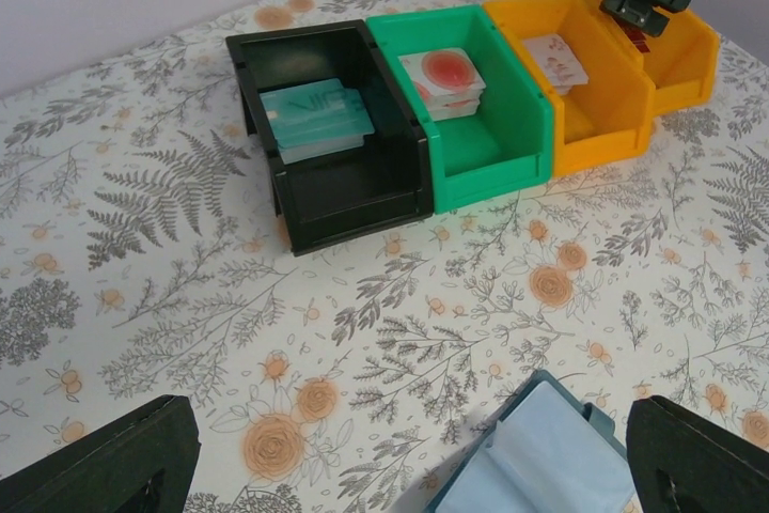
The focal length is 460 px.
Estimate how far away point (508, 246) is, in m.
0.419
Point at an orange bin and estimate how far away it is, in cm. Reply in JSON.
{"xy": [605, 111], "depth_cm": 48.3}
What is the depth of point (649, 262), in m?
0.437
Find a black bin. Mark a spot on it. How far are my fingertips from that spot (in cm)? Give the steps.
Where the fingertips would meet: pixel (413, 422), depth ≈ 9.5 cm
Black bin: pixel (354, 179), depth ≈ 42.5 cm
Forward = object depth − fingertip depth = 42.5 − 9.5 = 33.0 cm
Right of the fingertips ≈ -4.8 cm
Down from the fingertips ≈ -10.4 cm
Straight-line distance = √(forward² + right² + down²) = √(33.0² + (-4.8)² + (-10.4)²) = 34.9 cm
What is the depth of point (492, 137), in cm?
46.8
